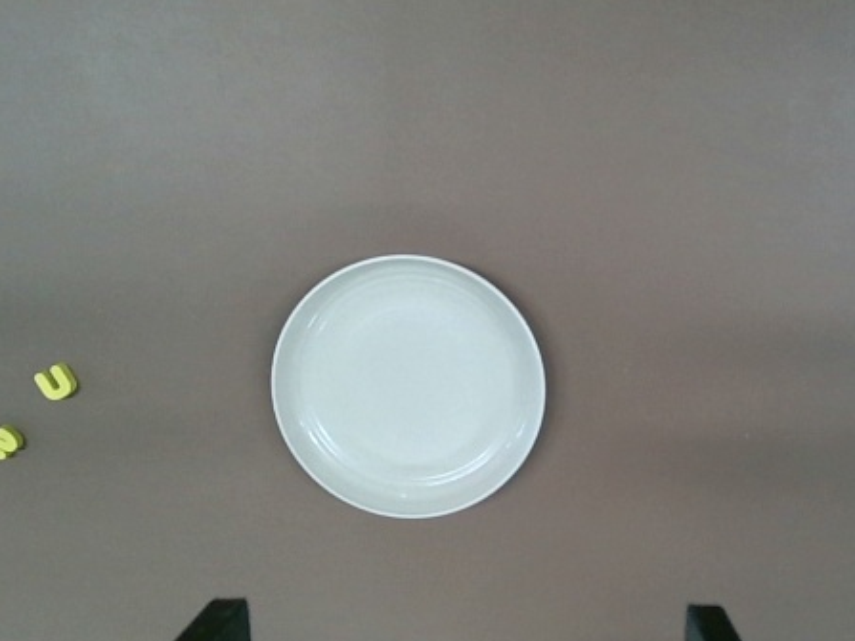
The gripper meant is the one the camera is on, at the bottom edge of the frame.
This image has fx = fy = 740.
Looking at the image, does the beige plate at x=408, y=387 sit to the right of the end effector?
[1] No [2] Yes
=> 1
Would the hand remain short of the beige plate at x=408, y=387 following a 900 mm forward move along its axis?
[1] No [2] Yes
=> 1
